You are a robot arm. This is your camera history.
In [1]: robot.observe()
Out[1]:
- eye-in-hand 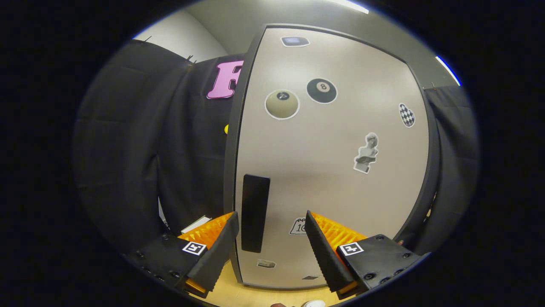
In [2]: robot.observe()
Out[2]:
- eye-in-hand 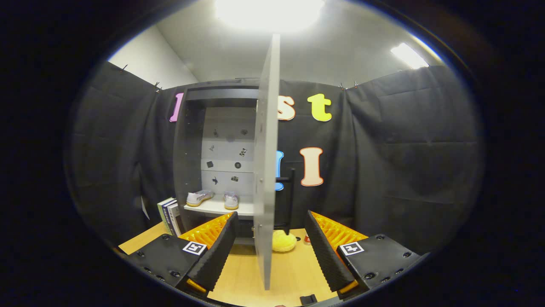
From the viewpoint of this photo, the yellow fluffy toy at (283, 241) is 602 millimetres away.
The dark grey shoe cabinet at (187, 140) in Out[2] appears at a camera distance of 557 millimetres.
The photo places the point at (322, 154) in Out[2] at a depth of 818 millimetres.
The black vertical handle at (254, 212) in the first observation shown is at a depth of 172 millimetres.
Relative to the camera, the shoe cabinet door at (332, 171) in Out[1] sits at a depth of 165 millimetres.
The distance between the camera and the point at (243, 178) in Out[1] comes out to 171 millimetres.
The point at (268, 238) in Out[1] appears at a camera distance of 185 millimetres.
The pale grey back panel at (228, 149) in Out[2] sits 773 millimetres from the camera.
